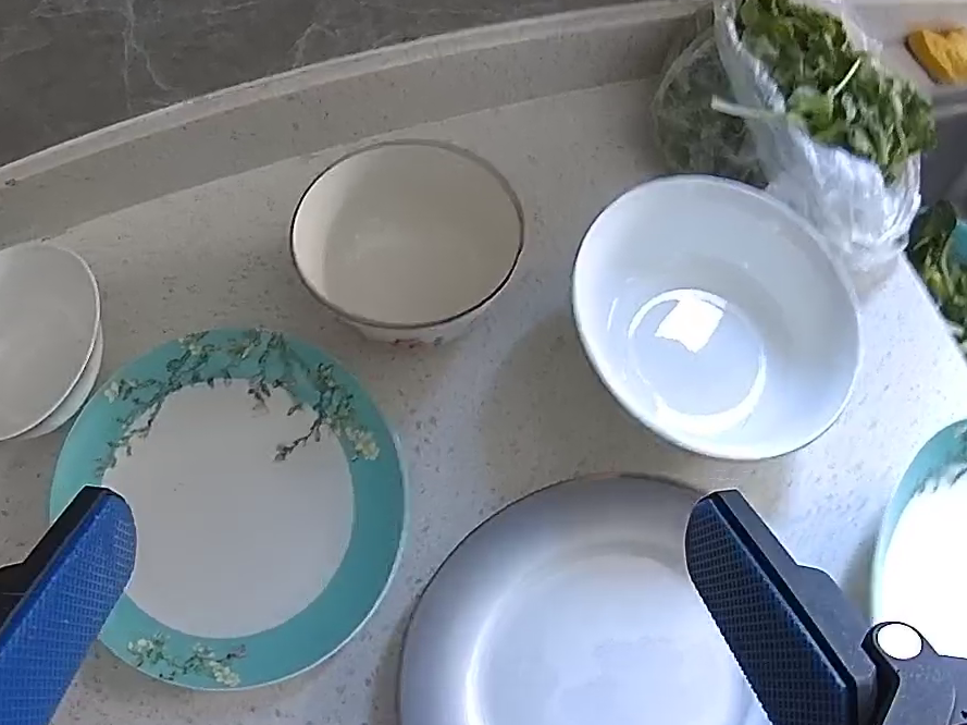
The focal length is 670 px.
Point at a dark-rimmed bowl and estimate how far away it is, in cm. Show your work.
Position in the image: (406, 240)
Edge pixels: (321, 170), (494, 300)
Size in pixels = √((494 - 321)² + (300 - 170)²) = 216 px
Actual size ≈ 10.2 cm
Depth = focal length × actual size / size in pixels = 670 × 10.2 / 216 = 31.6 cm
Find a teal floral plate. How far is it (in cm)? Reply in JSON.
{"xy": [235, 506], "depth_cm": 29.4}
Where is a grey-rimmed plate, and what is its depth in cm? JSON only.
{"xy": [594, 680], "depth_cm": 24.8}
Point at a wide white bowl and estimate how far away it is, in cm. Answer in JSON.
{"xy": [716, 316], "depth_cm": 32.5}
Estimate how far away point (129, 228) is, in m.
0.367
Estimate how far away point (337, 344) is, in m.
0.330
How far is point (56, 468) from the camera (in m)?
0.295
